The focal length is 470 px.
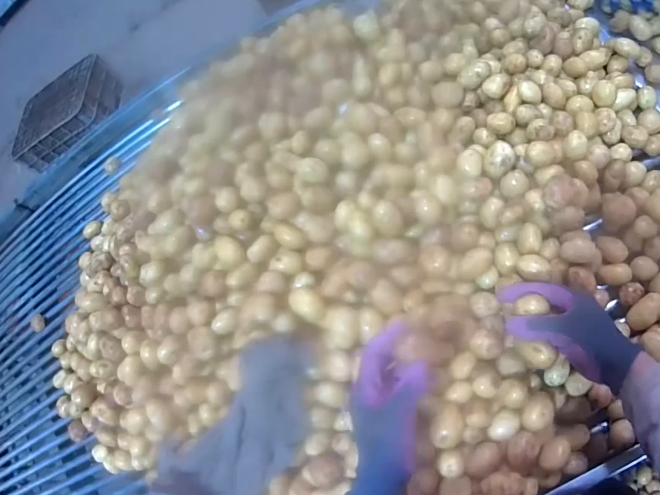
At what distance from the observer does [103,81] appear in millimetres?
1637

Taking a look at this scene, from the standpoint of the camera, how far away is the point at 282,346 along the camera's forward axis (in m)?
0.61

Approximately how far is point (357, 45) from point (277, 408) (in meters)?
0.56

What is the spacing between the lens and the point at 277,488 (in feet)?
1.87

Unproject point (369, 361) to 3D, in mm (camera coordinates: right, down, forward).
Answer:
(36, 105, 424)

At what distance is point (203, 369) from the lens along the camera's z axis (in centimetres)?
65.1

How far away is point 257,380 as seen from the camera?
0.60 m

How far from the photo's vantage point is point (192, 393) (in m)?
0.65

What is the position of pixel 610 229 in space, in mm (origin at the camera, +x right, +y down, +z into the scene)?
(371, -32, 542)

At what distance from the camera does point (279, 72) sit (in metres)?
0.70

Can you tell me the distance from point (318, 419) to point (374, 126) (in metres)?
0.41

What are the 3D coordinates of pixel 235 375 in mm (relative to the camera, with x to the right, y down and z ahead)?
(-135, 170, 613)

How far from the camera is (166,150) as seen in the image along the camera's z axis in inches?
28.96

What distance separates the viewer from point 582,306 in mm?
411
